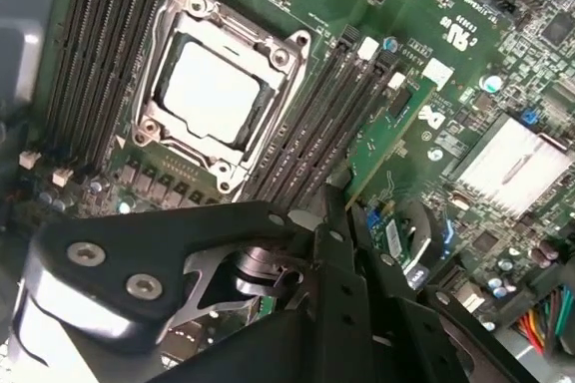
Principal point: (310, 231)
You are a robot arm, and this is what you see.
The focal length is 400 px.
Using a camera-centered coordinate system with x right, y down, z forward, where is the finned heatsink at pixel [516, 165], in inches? (4.3, -1.4, 8.2)
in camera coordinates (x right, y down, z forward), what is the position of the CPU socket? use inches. (-1.8, -3.1, 8.1)
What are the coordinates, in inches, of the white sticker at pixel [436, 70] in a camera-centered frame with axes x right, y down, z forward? (2.5, -3.2, 7.9)
